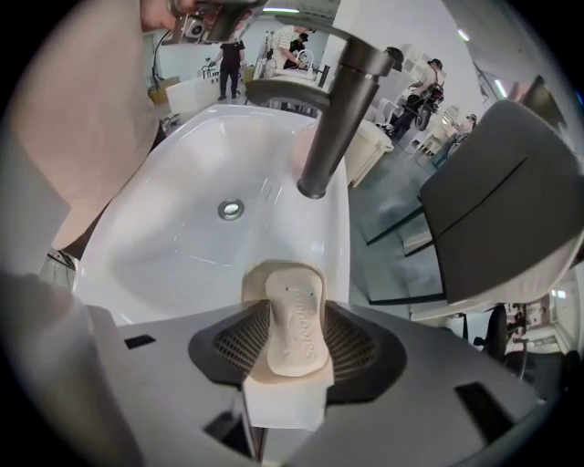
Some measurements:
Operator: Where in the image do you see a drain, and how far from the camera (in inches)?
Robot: (231,209), 11 inches
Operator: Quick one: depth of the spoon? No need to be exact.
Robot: I can't spot any spoon.
